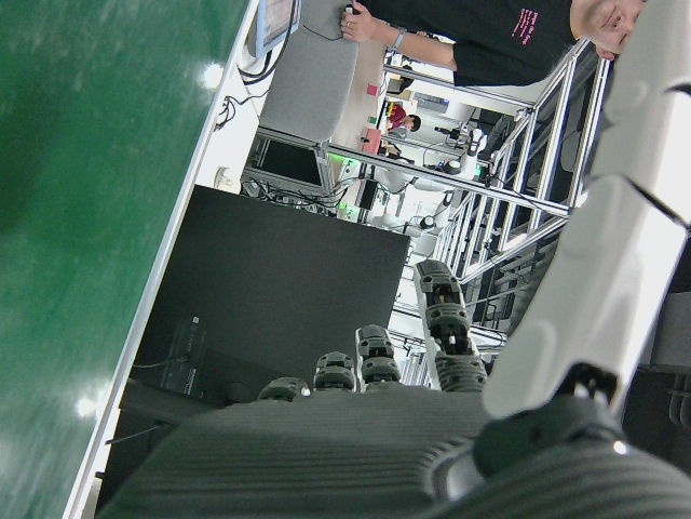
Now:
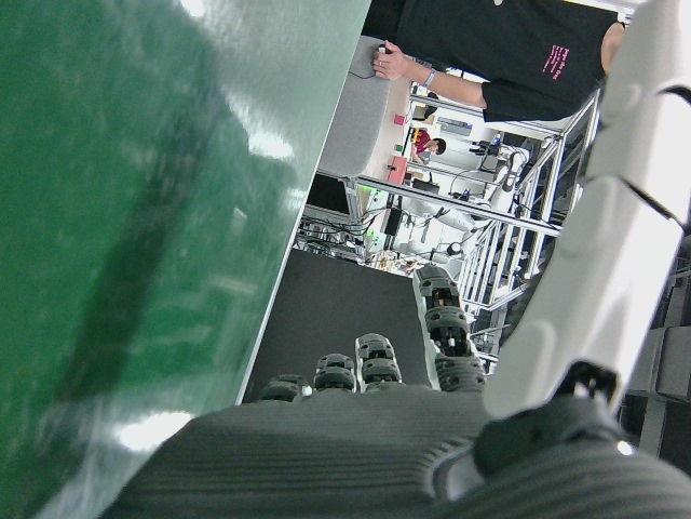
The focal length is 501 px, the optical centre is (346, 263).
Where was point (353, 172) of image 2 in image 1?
[321, 137]
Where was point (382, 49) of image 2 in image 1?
[350, 9]
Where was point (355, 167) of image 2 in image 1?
[323, 131]
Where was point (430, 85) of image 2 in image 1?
[399, 47]
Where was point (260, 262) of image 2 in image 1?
[153, 141]
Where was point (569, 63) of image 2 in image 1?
[538, 27]
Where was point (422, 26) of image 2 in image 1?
out of view
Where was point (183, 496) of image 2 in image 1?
on the gripper
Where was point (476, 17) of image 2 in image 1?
out of view
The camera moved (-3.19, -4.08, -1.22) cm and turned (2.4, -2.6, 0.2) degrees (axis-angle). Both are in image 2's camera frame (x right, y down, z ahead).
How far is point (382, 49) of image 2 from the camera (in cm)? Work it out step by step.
Match in image 1: (350, 9)
Lens distortion: small
With the camera's turn undone = (350, 9) rotated by (-2.4, 2.6, -0.2) degrees = (372, 34)
Shift in y = 34 - 49 = -15 px
Pixels from centre = 34 - 263 = -229 px
Depth = (focal length × move down - pixels from centre × move ahead) / shift = (501 × (-4.08) - (-229) × (-1.22)) / (-15) = (-2044.08 - 279.38) / (-15) = -2323.46 / (-15) = 154.9 cm
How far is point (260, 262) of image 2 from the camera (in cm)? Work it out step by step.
Match in image 1: (153, 141)
Lens distortion: small
With the camera's turn undone = (153, 141) rotated by (-2.4, 2.6, -0.2) degrees = (180, 165)
Shift in y = 165 - 262 = -97 px
Pixels from centre = 165 - 263 = -98 px
Depth = (focal length × move down - pixels from centre × move ahead) / shift = (501 × (-4.08) - (-98) × (-1.22)) / (-97) = (-2044.08 - 119.56) / (-97) = -2163.64 / (-97) = 22.3 cm
